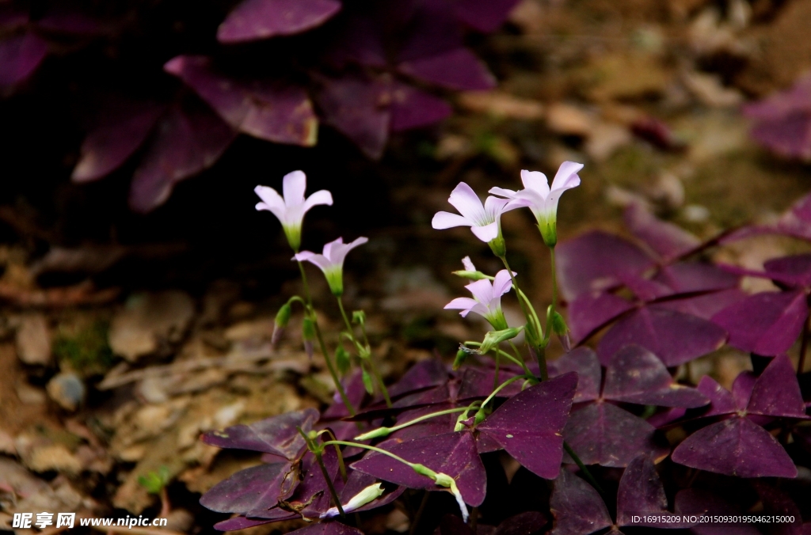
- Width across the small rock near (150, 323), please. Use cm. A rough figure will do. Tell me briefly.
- Best guess: 2 cm.
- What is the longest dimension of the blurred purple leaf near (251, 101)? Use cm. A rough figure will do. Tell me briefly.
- 6 cm end to end.
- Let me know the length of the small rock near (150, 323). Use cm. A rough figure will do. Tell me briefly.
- around 4 cm
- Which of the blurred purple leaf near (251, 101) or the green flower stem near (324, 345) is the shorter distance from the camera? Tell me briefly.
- The green flower stem, it seems.
